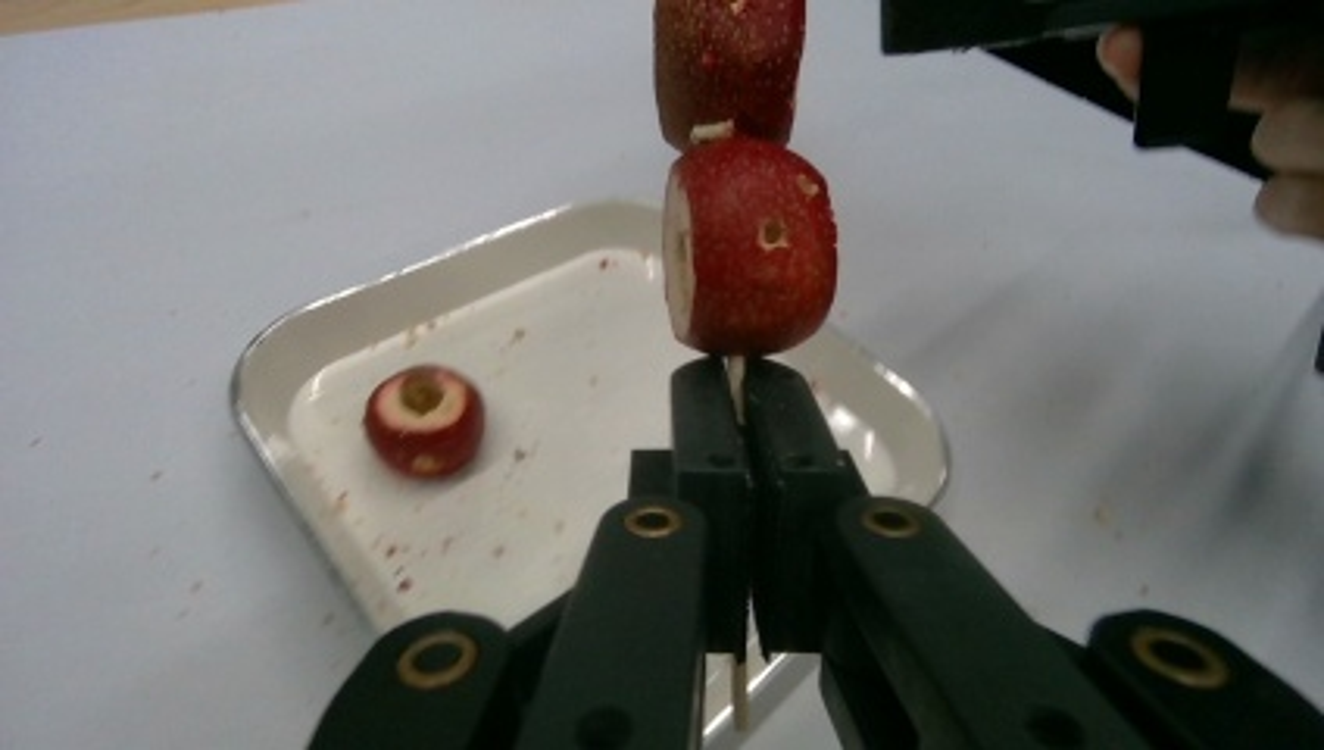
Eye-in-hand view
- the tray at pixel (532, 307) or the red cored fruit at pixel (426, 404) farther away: tray
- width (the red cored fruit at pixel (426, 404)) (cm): 2.8
